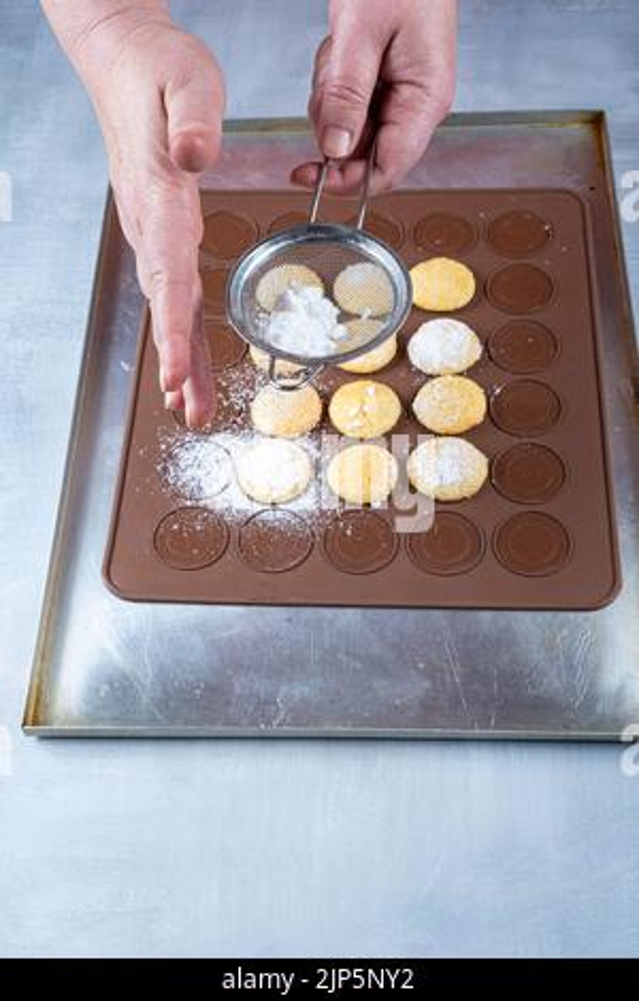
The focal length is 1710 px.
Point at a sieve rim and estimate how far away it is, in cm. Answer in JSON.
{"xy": [320, 237], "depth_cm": 84.6}
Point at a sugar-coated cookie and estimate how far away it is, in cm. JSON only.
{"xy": [448, 469], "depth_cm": 84.0}
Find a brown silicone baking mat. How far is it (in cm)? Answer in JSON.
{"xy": [365, 548], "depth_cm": 82.6}
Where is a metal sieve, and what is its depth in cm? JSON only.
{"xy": [329, 269], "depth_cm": 85.1}
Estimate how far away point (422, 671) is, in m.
0.810
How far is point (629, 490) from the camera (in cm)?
85.1
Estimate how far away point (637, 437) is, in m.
0.866
